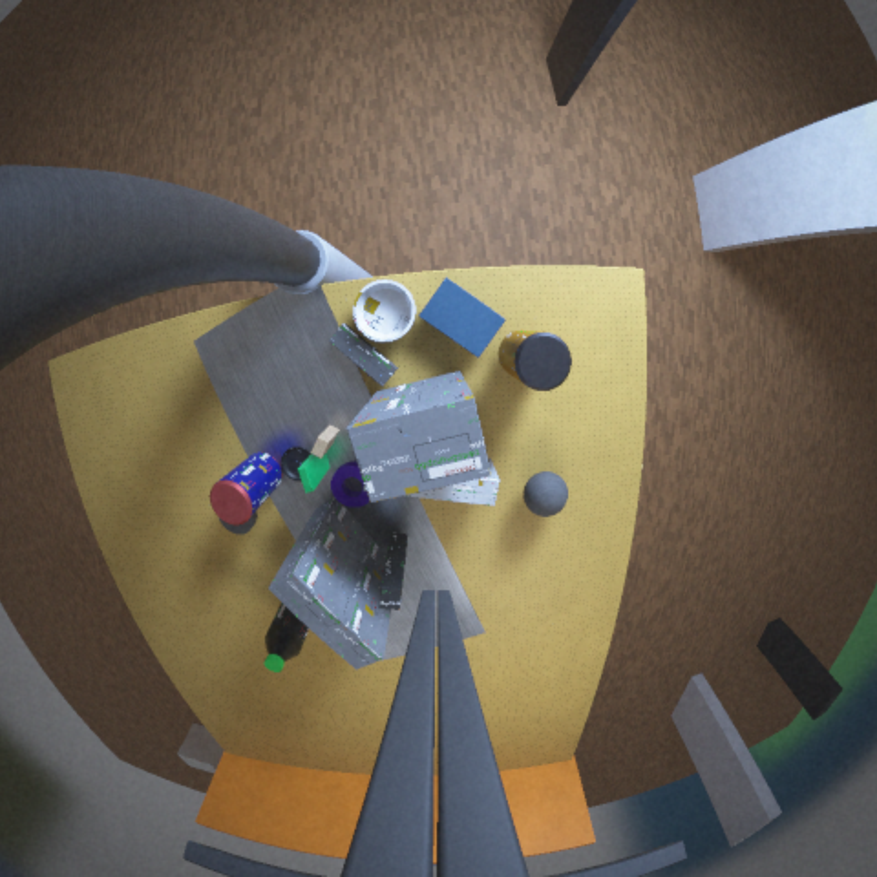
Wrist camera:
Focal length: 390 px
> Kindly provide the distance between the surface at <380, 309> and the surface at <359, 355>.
3 in
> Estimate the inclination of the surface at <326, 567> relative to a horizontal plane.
90 degrees
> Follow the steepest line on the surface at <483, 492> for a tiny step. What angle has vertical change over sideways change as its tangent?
0 degrees
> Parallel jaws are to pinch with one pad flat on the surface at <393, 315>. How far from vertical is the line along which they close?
0 degrees
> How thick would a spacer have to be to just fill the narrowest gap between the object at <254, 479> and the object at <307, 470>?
3 in
